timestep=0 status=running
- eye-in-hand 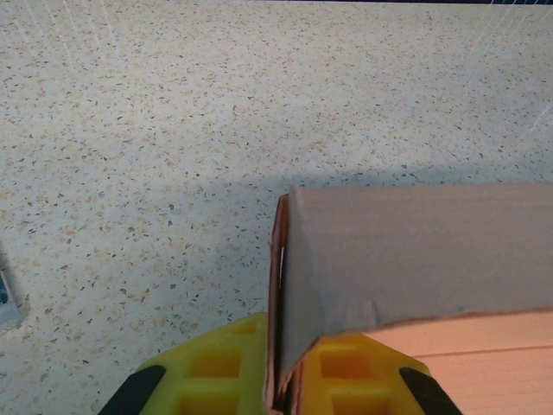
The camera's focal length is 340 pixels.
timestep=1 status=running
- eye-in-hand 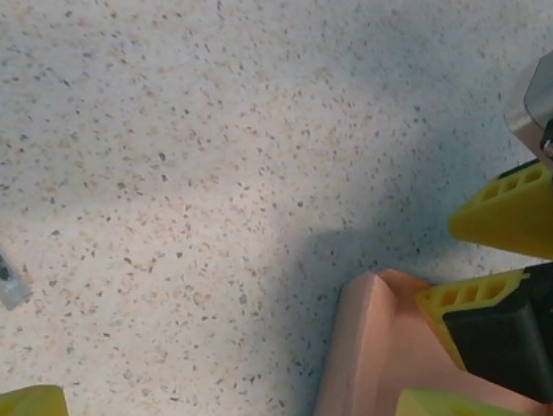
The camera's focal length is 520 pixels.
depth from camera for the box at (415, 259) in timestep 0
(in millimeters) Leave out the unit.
49
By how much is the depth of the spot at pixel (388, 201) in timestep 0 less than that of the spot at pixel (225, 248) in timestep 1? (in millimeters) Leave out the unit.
202
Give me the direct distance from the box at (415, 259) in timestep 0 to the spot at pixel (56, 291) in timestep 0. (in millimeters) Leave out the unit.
188
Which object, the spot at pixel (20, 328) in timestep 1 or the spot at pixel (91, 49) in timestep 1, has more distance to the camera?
spot at pixel (91, 49) in timestep 1
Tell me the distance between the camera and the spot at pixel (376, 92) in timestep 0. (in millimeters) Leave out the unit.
301
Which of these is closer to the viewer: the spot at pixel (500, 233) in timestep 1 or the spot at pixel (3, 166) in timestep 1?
spot at pixel (3, 166) in timestep 1
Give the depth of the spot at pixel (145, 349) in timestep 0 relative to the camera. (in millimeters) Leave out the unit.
164
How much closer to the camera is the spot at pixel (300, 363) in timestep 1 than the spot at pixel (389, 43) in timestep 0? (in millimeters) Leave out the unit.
90
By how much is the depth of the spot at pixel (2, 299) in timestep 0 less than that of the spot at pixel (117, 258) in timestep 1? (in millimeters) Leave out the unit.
78
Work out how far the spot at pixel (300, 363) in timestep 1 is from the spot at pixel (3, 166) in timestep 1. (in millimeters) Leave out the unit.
175
